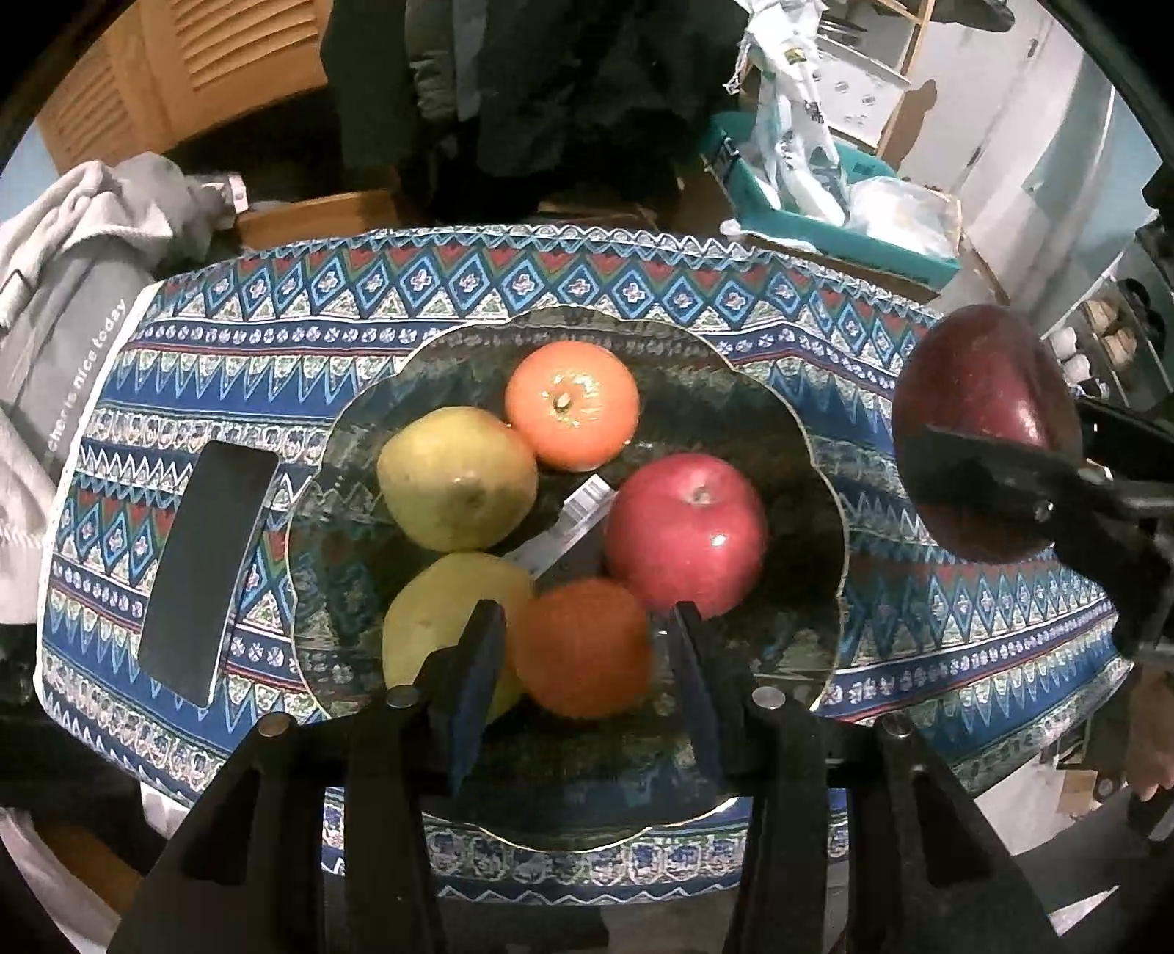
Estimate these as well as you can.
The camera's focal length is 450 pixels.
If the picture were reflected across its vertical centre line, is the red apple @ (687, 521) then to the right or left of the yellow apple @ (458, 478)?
Left.
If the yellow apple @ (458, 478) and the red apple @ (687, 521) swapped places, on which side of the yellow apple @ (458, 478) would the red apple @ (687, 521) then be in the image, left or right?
Left.
